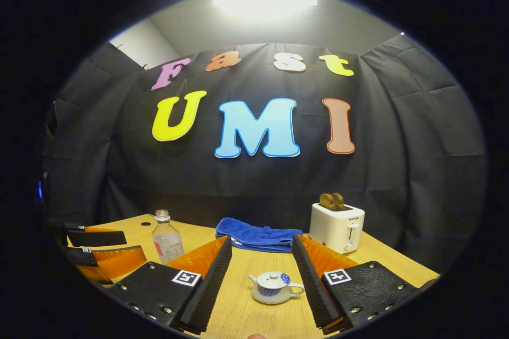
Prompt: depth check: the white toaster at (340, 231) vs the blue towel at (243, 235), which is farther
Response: blue towel

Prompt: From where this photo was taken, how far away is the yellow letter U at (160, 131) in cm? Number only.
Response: 61.2

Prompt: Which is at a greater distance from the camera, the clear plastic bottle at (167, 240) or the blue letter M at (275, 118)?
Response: blue letter M

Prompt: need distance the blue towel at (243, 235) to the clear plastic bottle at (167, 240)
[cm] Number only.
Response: 37.0

